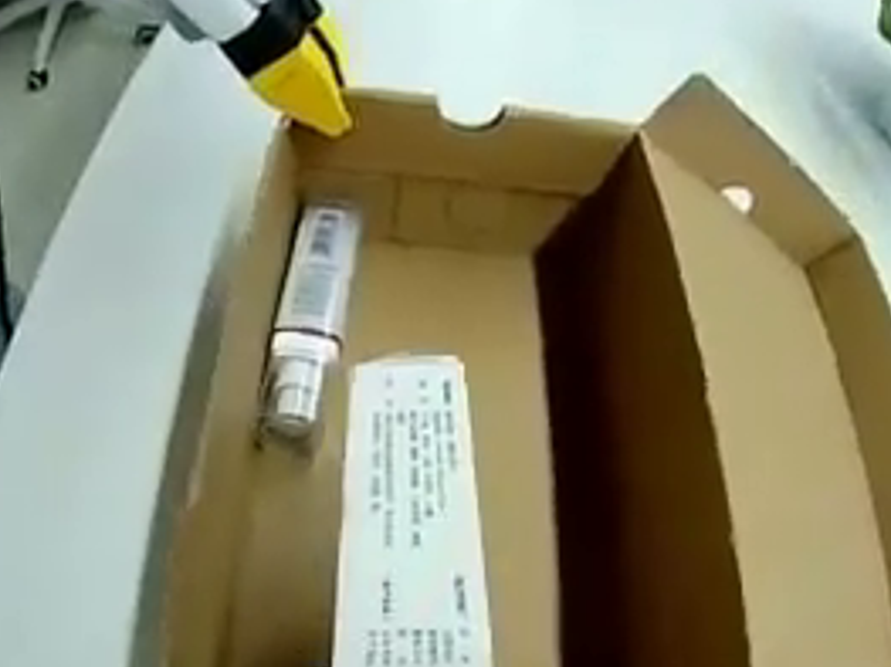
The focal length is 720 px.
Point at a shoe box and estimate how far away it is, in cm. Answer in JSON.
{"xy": [787, 485], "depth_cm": 22.8}
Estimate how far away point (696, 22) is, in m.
0.57
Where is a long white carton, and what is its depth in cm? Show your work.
Position in the image: (415, 614)
Edges: (333, 634), (492, 634)
Apparent span = 492 − 333 = 159 px
Actual span ≈ 2.6 cm
Distance from the camera = focal length × actual span ÷ apparent span = 720 × 2.6 ÷ 159 = 11.8 cm
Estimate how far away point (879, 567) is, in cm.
26.1
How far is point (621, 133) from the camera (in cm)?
29.0
